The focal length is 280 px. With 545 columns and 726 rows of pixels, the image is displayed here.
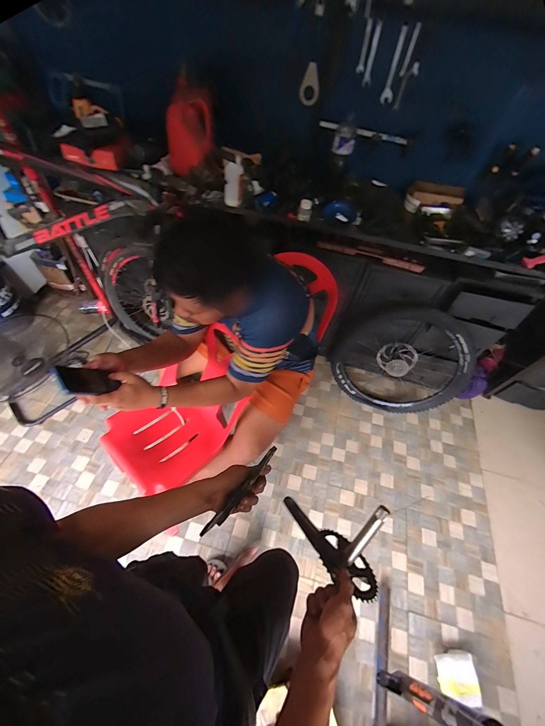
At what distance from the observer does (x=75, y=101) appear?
3.921 feet

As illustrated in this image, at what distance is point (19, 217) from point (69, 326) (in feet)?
3.736

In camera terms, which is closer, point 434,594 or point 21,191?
point 434,594

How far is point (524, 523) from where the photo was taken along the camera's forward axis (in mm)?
1422

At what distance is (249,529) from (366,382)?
1.032 m

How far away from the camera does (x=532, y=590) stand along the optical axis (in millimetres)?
1230

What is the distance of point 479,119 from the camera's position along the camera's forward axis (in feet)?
3.499

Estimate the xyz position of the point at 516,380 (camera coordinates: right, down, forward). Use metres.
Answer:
(1.399, 0.099, 1.585)

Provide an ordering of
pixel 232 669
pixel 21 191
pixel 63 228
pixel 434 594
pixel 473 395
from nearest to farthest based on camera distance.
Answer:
pixel 232 669 < pixel 63 228 < pixel 434 594 < pixel 21 191 < pixel 473 395

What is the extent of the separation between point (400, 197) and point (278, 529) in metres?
1.638

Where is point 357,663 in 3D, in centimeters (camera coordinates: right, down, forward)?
(32.6, 114.8, 105.6)

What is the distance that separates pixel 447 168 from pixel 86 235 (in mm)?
1826

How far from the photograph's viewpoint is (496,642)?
109.4 cm

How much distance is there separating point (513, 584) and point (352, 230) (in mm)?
1733

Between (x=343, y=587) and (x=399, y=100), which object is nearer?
(x=343, y=587)

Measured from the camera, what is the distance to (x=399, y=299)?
1.306 metres

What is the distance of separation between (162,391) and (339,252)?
962 millimetres

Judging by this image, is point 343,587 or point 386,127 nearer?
point 343,587

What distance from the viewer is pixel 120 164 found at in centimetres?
127.7

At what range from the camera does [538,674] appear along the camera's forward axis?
3.429 feet

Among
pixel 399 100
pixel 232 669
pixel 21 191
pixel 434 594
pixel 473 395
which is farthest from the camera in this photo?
pixel 473 395

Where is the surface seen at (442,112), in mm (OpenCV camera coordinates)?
(658, -971, 1070)

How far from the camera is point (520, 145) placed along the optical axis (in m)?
1.083
